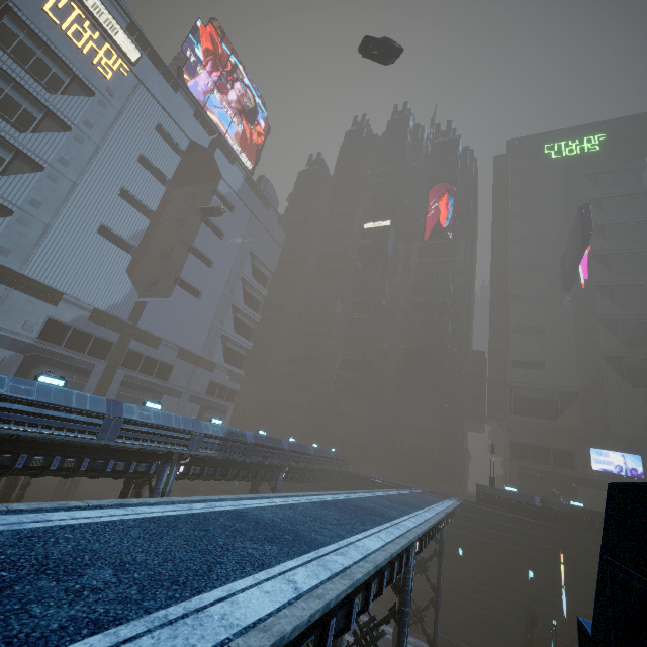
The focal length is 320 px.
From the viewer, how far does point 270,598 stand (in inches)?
162

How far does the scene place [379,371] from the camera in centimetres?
6125

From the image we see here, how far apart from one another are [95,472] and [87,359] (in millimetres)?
27880

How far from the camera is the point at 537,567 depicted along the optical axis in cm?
3094

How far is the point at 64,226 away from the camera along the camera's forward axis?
119ft

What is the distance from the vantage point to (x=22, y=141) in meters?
33.0

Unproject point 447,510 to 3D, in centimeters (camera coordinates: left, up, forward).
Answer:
(-783, -1179, 2045)

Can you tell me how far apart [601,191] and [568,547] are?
59.4m

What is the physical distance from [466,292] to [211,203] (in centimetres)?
4956

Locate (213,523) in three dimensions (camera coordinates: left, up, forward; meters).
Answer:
(2.28, -4.15, 6.72)

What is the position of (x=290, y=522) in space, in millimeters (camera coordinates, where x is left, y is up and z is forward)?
(841, -5085, 8281)

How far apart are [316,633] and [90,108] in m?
52.9

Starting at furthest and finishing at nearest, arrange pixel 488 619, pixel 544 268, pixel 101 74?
pixel 544 268, pixel 101 74, pixel 488 619

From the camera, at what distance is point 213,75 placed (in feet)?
181

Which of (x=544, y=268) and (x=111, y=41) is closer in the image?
(x=111, y=41)

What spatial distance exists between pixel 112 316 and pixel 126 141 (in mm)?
23129

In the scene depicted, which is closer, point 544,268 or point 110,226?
point 110,226

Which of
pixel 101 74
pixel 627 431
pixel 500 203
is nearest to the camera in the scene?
pixel 101 74

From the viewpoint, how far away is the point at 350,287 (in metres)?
72.1

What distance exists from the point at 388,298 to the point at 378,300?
272cm

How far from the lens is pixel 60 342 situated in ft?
120

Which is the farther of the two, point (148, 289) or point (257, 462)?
point (148, 289)

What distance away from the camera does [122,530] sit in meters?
5.24
